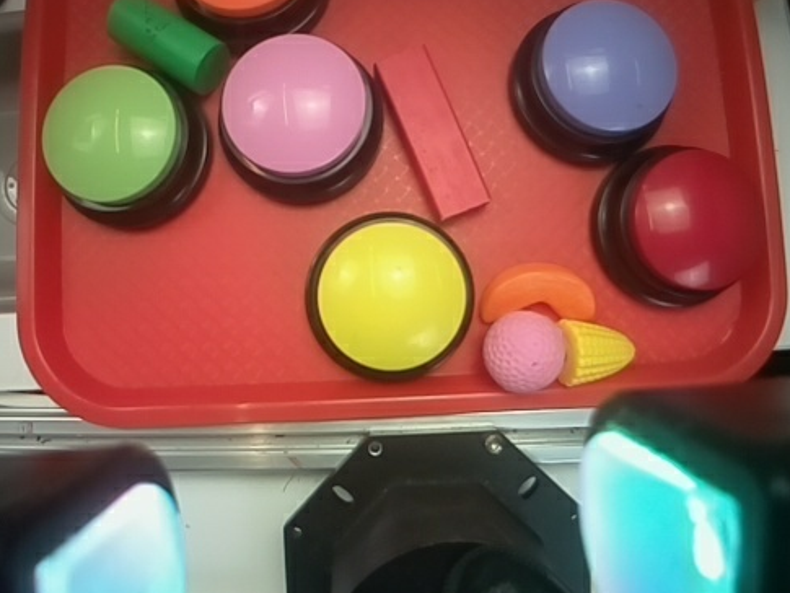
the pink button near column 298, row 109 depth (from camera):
10.1 inches
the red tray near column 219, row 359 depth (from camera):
11.2 inches
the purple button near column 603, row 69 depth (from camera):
10.3 inches
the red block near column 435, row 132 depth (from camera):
10.8 inches
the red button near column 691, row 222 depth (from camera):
10.2 inches
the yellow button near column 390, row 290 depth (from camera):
9.9 inches
